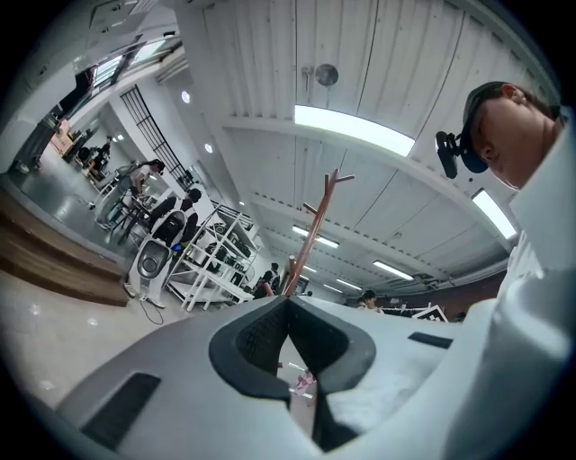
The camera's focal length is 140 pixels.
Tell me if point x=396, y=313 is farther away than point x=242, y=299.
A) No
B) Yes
B
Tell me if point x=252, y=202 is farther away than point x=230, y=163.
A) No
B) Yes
B
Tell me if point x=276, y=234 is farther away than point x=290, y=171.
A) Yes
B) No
A
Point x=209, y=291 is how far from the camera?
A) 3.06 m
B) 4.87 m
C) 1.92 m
A
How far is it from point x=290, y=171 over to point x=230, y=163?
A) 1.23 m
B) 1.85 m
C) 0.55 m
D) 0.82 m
A
